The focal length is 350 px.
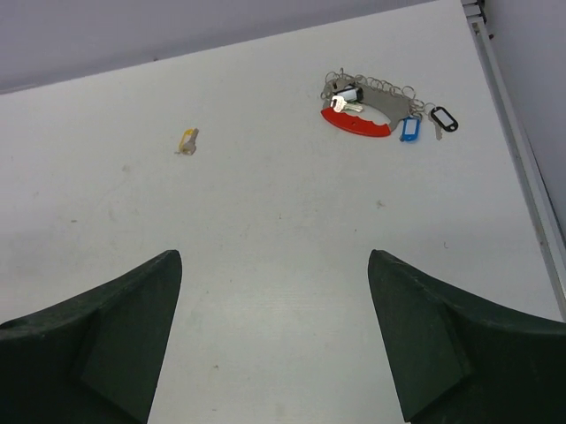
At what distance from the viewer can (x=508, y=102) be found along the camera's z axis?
1.679 ft

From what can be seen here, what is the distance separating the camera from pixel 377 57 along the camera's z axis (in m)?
0.591

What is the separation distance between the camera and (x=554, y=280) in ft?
1.336

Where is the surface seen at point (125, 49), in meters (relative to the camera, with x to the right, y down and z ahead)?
(-0.324, -0.336, 0.715)

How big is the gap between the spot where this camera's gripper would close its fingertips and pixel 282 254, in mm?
351

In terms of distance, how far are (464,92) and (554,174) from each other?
6.70 inches

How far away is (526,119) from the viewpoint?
0.500 metres

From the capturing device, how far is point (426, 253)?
1.479 ft

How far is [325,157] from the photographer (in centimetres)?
54.1

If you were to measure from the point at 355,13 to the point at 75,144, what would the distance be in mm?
600

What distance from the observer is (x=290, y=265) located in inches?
19.23

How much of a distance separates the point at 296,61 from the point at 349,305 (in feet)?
1.439

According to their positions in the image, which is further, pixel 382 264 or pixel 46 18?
pixel 46 18

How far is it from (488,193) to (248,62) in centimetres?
47.3

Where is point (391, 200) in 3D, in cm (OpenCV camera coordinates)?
(15.5, -1.4, 48.9)

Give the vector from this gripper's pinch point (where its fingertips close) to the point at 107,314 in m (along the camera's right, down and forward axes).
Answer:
(-0.039, 0.006, -0.066)

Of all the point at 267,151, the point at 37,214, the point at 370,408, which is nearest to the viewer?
the point at 370,408

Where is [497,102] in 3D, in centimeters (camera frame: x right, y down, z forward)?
(32.3, -16.3, 51.4)

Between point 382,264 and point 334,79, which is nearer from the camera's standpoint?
point 382,264

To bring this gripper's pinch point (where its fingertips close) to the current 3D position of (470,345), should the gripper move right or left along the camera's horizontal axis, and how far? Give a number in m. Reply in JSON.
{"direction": "right", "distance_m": 0.042}

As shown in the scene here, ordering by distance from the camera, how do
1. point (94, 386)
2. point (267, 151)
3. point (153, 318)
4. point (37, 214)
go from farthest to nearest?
point (37, 214)
point (267, 151)
point (153, 318)
point (94, 386)

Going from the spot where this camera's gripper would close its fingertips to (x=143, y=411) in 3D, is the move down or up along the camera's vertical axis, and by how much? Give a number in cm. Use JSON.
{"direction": "down", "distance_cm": 4.3}

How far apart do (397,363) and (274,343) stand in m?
0.364

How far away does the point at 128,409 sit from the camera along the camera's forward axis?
0.094 m

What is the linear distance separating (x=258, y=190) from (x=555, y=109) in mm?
420

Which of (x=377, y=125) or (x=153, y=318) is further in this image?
(x=377, y=125)

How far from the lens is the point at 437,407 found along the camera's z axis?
0.086m
